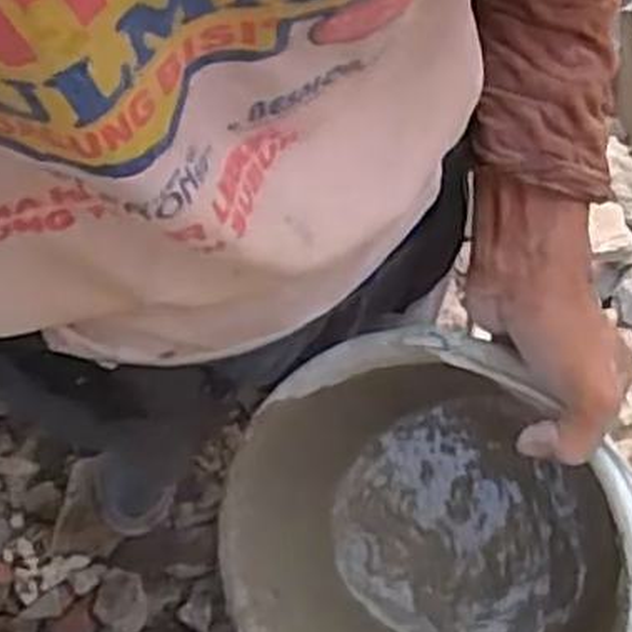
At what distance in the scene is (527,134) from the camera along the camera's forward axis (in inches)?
18.70

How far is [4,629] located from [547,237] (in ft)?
4.052

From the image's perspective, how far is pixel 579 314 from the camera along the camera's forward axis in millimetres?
487

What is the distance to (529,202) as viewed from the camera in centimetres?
49.1

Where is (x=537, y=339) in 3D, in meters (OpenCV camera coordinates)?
(0.109, 0.011, 0.498)

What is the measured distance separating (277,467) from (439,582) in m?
0.134

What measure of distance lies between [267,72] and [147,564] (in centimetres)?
122.7

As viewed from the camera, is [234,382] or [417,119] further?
[234,382]

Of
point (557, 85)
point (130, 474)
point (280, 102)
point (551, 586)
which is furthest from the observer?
point (130, 474)

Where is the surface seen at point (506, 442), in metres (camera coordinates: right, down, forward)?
(0.126, 0.083, 0.675)

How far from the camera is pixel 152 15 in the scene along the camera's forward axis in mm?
283

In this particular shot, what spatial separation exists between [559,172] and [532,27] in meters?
0.070

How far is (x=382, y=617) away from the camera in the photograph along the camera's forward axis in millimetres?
671

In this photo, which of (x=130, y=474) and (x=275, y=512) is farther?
(x=130, y=474)

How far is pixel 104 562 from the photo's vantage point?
1459 millimetres

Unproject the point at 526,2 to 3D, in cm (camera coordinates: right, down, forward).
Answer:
(9.8, -14.6, 46.4)

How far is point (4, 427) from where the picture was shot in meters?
1.498

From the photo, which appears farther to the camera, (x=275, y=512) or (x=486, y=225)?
(x=275, y=512)

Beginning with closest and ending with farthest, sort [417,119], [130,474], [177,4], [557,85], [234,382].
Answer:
[177,4]
[417,119]
[557,85]
[234,382]
[130,474]

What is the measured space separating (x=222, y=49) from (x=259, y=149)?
2.63 inches

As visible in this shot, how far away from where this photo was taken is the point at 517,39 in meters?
0.472

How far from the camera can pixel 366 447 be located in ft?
2.248

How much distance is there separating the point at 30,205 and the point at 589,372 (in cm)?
27.2
